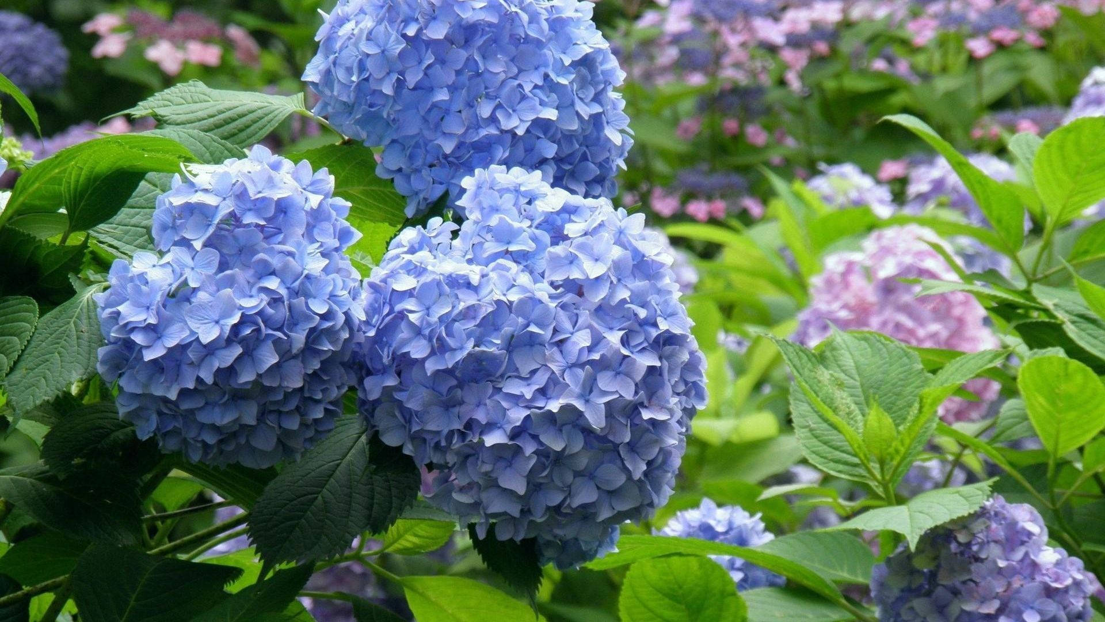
Prompt: Where along the depth axis is the green leaf at (709, 547), counting from the camera? No need to be exact.
Response: 0.92 meters.

Prompt: Could you estimate how far the serrated leaf at (219, 111) is from the camera? No need to be exact.
Response: 0.88 meters.

Prompt: The surface at (312, 182) is how far from the camera? No need to be exact.
Response: 0.78 meters.

Prompt: Distance of the green leaf at (709, 547) relative to the serrated leaf at (219, 111)? No need to be exact.
Response: 0.34 meters.

